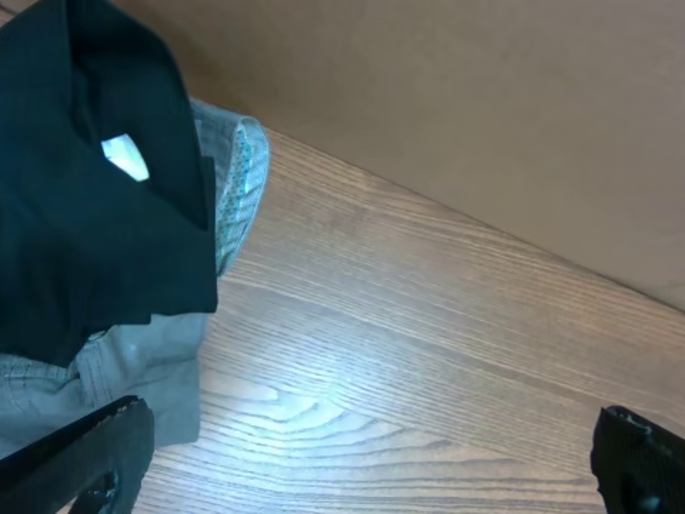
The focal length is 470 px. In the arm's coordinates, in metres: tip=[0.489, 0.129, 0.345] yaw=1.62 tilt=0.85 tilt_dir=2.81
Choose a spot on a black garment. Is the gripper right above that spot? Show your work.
Black garment: at (33, 187)
Going straight down, the gripper lands at: (215, 411)
Gap right in the picture ≈ -0.130 m
Gap up in the picture ≈ 0.126 m
Picture right, in the arm's axes = (cos(yaw), sin(yaw)) = (cos(1.62), sin(1.62)) = (-0.049, 0.999)
Picture up, in the arm's axes = (-sin(yaw), cos(yaw)) = (-0.999, -0.049)
Move = gap right × picture right + gap up × picture up = -0.130 × (-0.049, 0.999) + 0.126 × (-0.999, -0.049) = (-0.120, -0.136) m
New position = tip + move = (0.489, 0.129) + (-0.120, -0.136) = (0.369, -0.007) m
Distance to move = √((-0.120)² + (-0.136)²) = 0.181 m
Lined up (within 0.02 m)? 0.181 ≥ 0.02, so no
